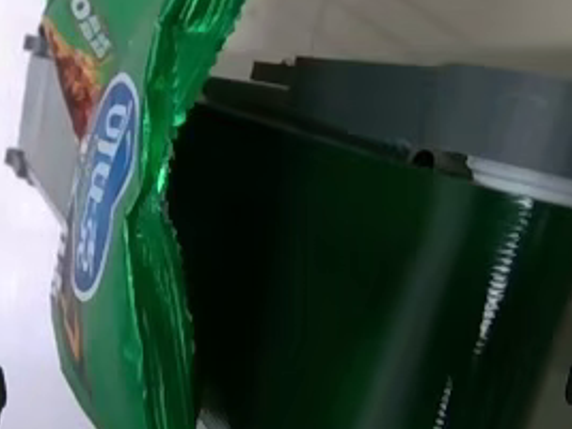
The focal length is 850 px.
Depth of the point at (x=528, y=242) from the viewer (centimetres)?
10.5 cm

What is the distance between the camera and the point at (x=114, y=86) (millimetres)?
116 mm

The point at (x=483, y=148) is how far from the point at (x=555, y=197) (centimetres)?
1.0 cm

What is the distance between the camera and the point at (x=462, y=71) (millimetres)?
110 mm

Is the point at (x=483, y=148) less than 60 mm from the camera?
No

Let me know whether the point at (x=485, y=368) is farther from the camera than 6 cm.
Yes

